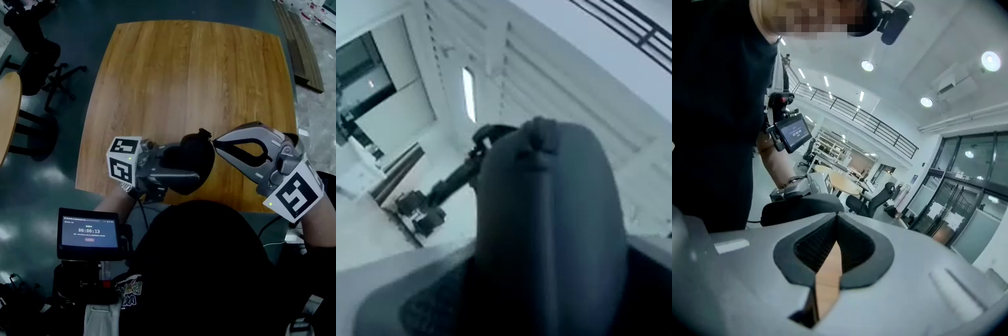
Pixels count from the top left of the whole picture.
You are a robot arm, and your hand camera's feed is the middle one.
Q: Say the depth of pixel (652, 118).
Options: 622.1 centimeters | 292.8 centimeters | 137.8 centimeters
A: 137.8 centimeters
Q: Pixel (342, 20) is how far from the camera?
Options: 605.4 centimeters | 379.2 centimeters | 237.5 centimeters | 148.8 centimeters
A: 237.5 centimeters
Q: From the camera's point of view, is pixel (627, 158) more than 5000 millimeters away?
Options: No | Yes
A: No
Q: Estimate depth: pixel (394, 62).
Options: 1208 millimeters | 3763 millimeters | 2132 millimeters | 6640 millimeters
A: 3763 millimeters
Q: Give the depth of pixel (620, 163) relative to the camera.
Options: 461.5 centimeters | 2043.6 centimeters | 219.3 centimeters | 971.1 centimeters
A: 219.3 centimeters
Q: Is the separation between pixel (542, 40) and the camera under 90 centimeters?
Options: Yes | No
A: No
